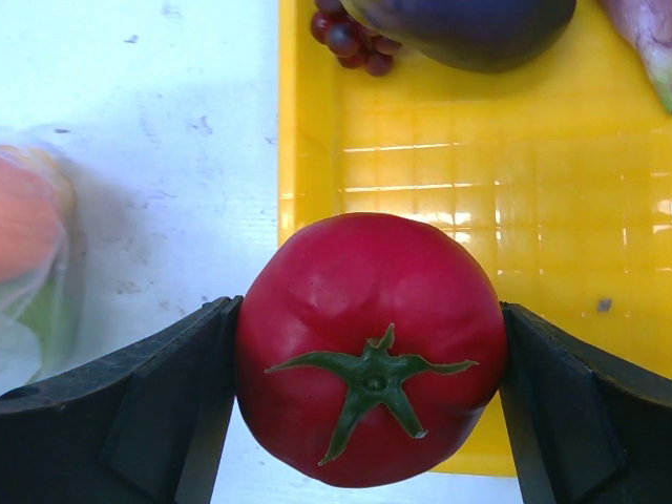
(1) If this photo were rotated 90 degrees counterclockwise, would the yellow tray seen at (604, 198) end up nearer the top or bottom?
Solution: Top
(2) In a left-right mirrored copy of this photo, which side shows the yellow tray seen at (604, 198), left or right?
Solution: Left
